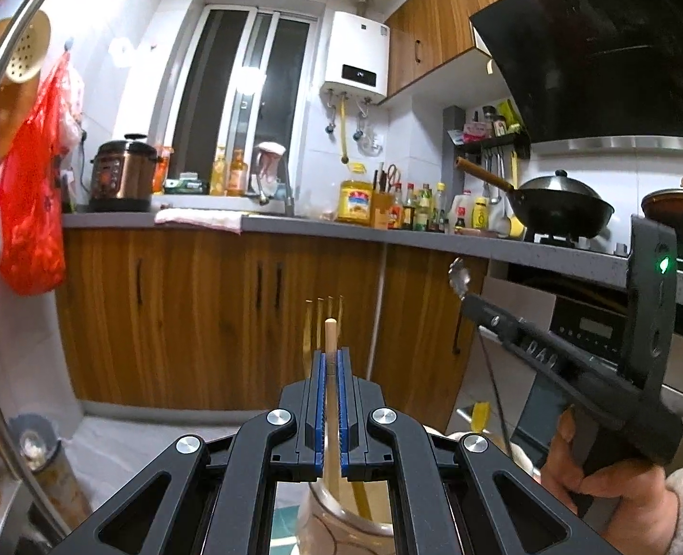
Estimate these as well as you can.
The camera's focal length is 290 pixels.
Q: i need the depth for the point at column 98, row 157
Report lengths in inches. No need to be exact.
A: 28 inches.
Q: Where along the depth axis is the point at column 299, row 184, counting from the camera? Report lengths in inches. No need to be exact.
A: 58 inches.
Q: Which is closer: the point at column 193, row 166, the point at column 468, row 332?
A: The point at column 468, row 332.
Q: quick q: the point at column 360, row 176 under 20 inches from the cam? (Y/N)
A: N.
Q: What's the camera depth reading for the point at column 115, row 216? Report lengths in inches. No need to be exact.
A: 27 inches.
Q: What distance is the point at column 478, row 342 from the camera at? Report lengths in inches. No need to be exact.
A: 24 inches.
